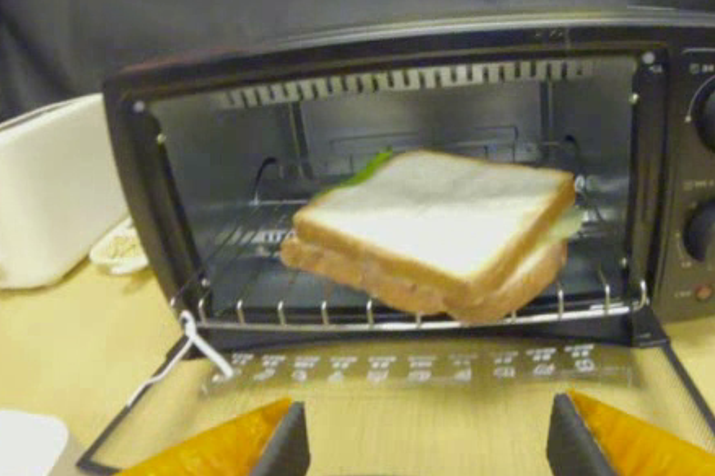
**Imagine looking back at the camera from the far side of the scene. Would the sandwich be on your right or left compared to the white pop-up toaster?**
left

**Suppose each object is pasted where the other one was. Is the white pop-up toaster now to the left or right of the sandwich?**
right

